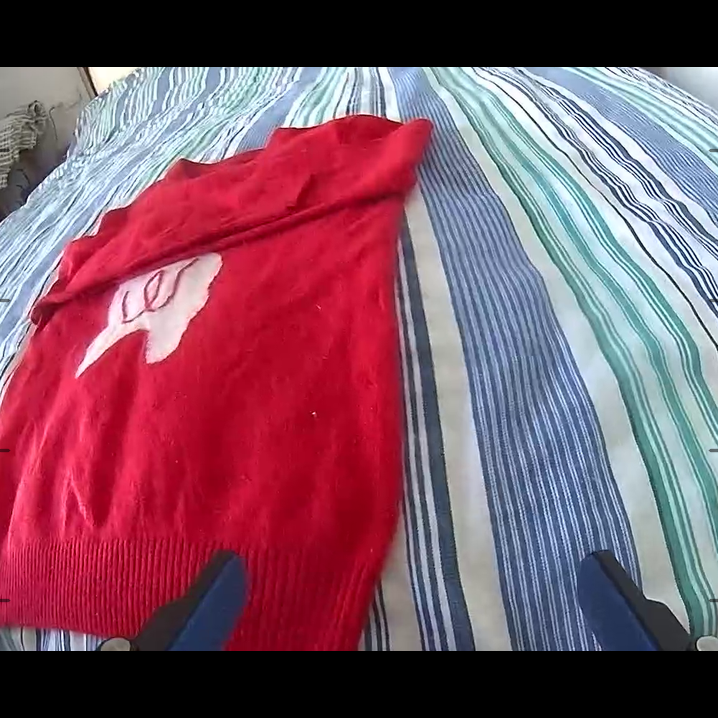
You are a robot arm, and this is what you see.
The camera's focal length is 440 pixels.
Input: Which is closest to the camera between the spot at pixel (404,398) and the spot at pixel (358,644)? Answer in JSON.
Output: {"estimate": "spot at pixel (358,644)"}
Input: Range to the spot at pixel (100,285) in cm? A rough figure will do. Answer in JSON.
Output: {"estimate_cm": 36}
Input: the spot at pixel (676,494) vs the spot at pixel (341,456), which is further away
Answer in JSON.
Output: {"estimate": "spot at pixel (341,456)"}
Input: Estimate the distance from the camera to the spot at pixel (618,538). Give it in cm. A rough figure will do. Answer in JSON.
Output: {"estimate_cm": 14}
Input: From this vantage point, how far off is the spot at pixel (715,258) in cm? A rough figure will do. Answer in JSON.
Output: {"estimate_cm": 23}
